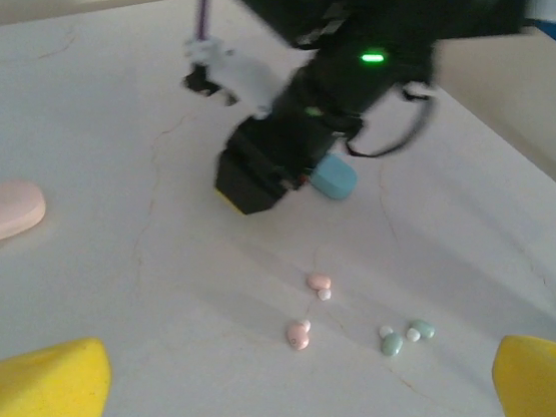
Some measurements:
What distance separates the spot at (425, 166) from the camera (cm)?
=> 51.7
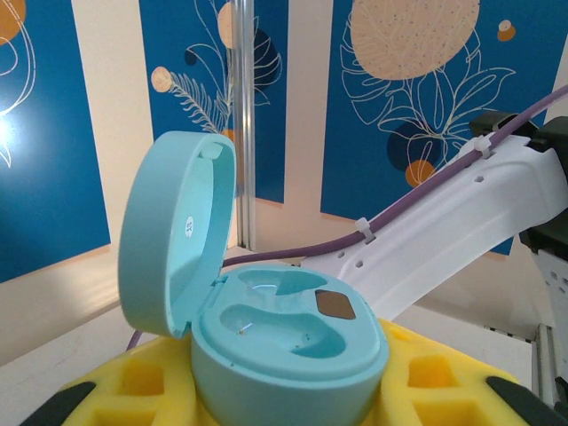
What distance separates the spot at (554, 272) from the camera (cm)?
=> 28.9
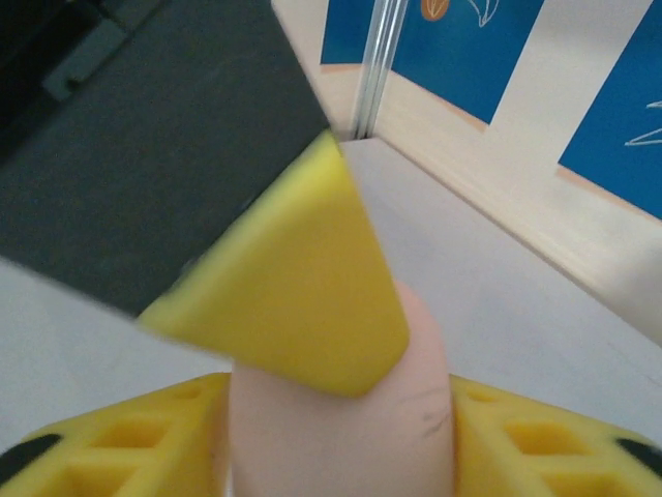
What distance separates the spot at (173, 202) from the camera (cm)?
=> 5.4
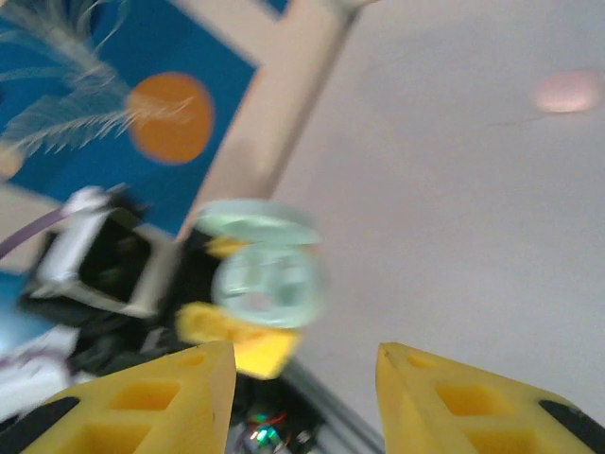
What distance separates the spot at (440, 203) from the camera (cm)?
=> 48.9
